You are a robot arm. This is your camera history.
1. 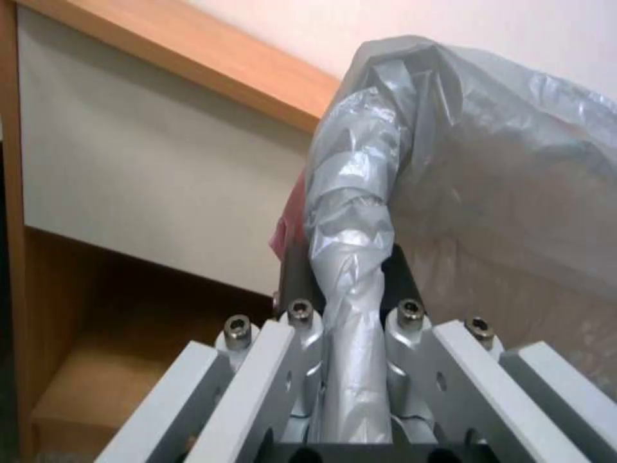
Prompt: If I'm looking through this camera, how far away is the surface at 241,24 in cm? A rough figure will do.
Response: The depth of the surface at 241,24 is 53 centimetres.

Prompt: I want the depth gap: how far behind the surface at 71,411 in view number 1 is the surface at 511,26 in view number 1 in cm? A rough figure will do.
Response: The front-to-back separation from the surface at 71,411 in view number 1 back to the surface at 511,26 in view number 1 is 19 centimetres.

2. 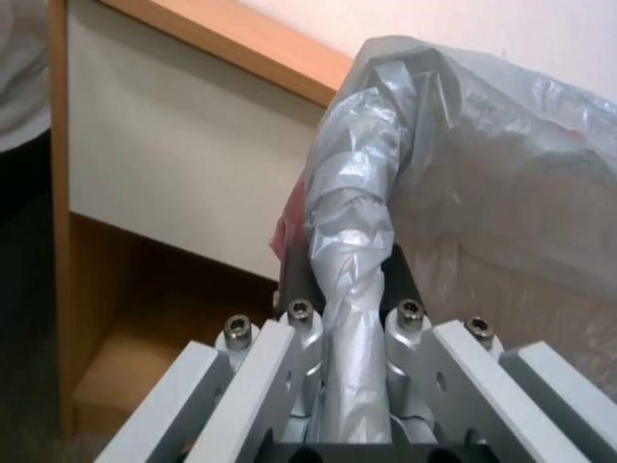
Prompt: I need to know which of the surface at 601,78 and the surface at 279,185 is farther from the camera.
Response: For the surface at 601,78 versus the surface at 279,185, the deeper object is the surface at 601,78.

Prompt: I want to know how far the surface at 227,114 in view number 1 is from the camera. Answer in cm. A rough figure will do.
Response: The z-distance from the camera to the surface at 227,114 in view number 1 is 26 centimetres.

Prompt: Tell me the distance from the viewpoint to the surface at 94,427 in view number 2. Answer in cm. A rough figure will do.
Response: The camera is separated from the surface at 94,427 in view number 2 by 41 centimetres.

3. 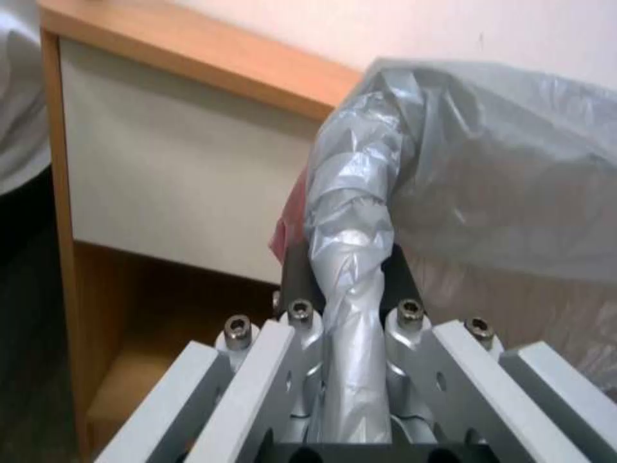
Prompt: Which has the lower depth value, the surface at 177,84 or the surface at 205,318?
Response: In this photo, of the surface at 177,84 and the surface at 205,318, the one closer to the camera is the surface at 177,84.

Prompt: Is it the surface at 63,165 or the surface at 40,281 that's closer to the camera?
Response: Comparing the surface at 63,165 and the surface at 40,281, the smaller distance from the camera belongs to the surface at 63,165.

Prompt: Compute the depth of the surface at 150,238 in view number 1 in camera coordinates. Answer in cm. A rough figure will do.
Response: The distance from the camera to the surface at 150,238 in view number 1 is 29 centimetres.

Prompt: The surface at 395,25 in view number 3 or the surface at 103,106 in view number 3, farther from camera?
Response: Of the pair the surface at 395,25 in view number 3 and the surface at 103,106 in view number 3, the one farther out is the surface at 395,25 in view number 3.

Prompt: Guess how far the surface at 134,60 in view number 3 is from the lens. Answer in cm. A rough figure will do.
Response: The surface at 134,60 in view number 3 has a depth from the camera of 24 centimetres.

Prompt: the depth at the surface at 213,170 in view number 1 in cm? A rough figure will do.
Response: The z-distance from the camera to the surface at 213,170 in view number 1 is 28 centimetres.

